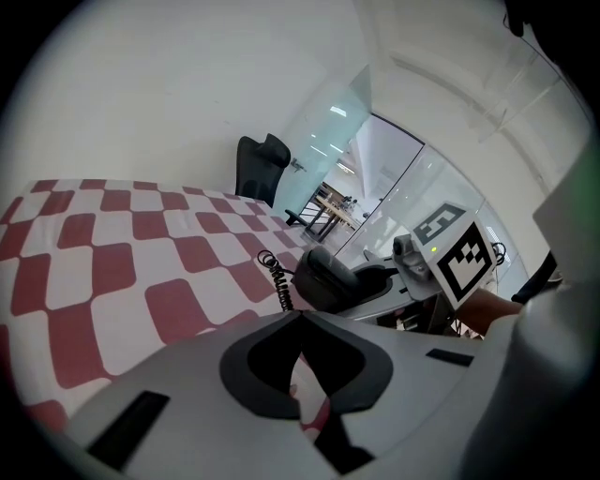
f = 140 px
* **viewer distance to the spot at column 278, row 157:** 1.00 m
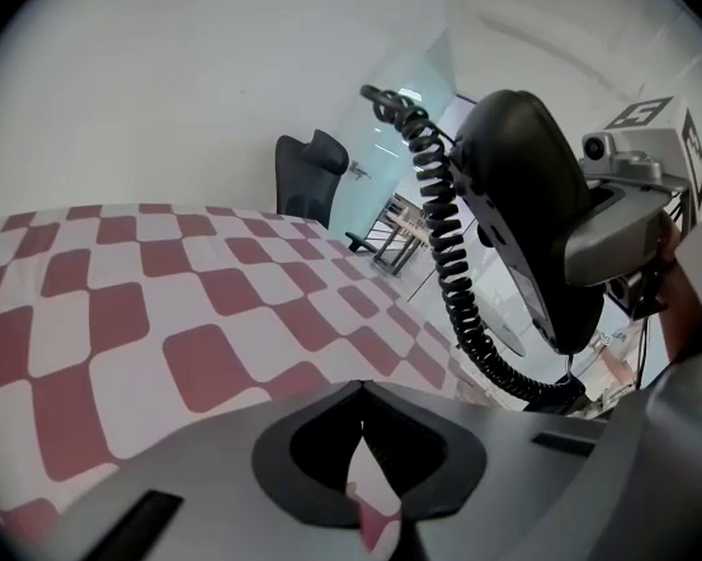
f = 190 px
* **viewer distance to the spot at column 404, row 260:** 2.98 m
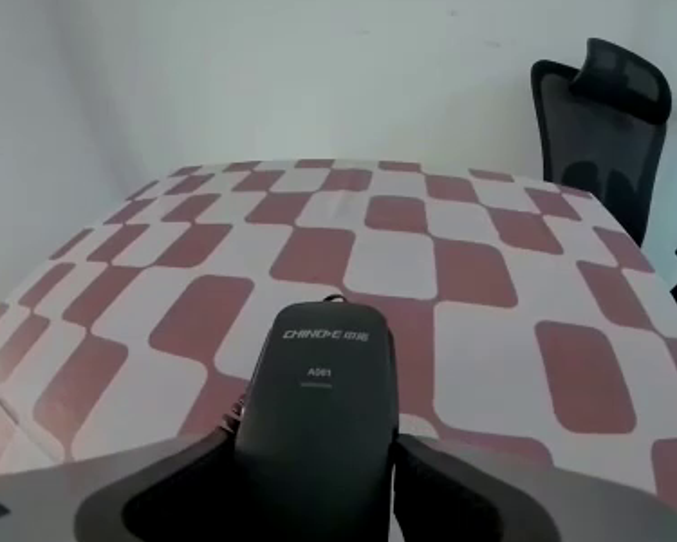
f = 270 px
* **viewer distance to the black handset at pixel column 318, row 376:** 0.10 m
